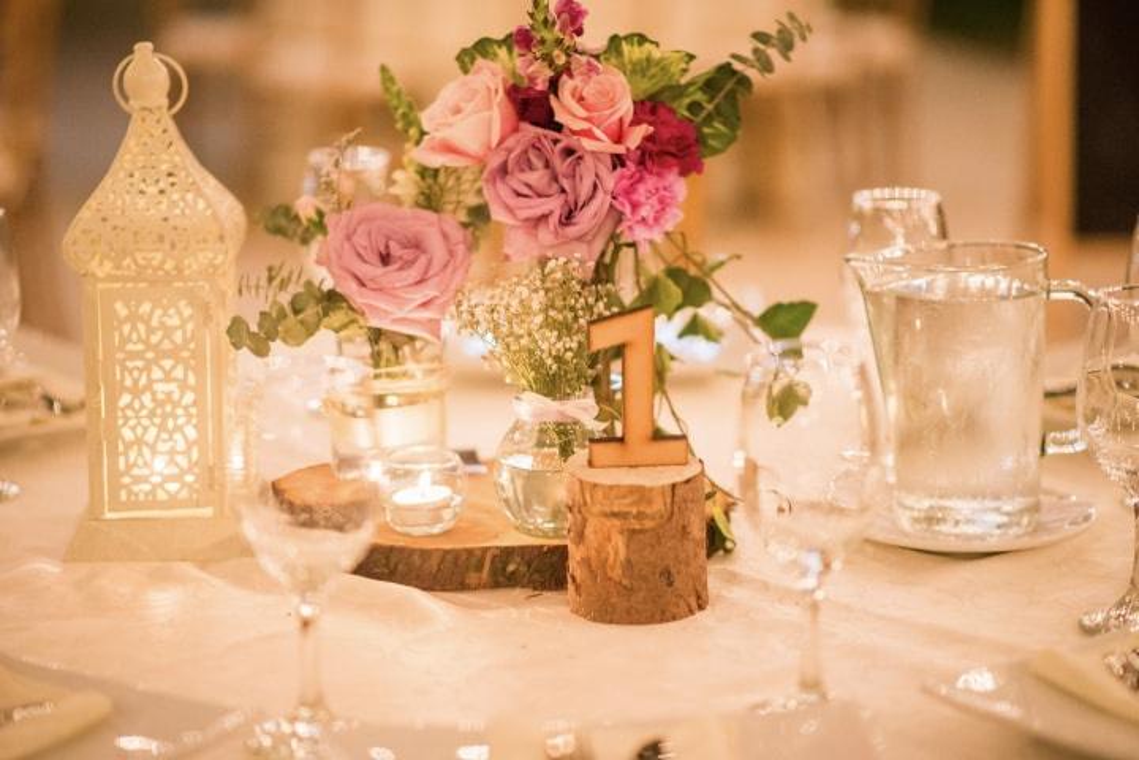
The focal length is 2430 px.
- the depth at the wine glass at (812, 475) in cm? Use a full sentence.
- The camera's distance to the wine glass at (812, 475) comes out to 133cm.
- Is the separation between the baby's breath sprig and the camera under 400cm?
- yes
- What depth would a depth sensor at the camera report for the small plate at (1044, 532) in cm? Use a full sentence.
- Looking through the camera, the small plate at (1044, 532) is about 152cm away.
- What's the distance from my viewpoint to the white moroccan lantern in cm? Use a full sentence.
- The white moroccan lantern has a depth from the camera of 153cm.
- I'd like the distance from the camera to the wood slice at (451, 550). Answer in cm. Use a full sentence.
- The estimated depth of the wood slice at (451, 550) from the camera is 149cm.
- In this picture, how far from the camera is the glass jar with water at (964, 379) in cm? Use a full sentence.
- The camera's distance to the glass jar with water at (964, 379) comes out to 150cm.
- Along the viewing direction, how far away is the spot at (122, 540) in cm? Use a full sentence.
- The image puts the spot at (122, 540) at a depth of 154cm.
